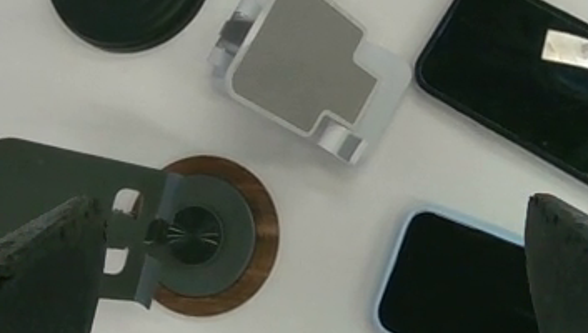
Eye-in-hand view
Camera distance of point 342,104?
38.1 centimetres.
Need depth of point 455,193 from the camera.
40.0 centimetres.
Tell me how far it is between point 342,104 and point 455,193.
8.3 centimetres.
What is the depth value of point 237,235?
41.9 centimetres.
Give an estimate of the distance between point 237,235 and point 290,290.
4.4 centimetres.
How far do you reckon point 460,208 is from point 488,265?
3.5 centimetres.
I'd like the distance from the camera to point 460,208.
39.9 centimetres.
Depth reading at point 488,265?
38.2 centimetres.
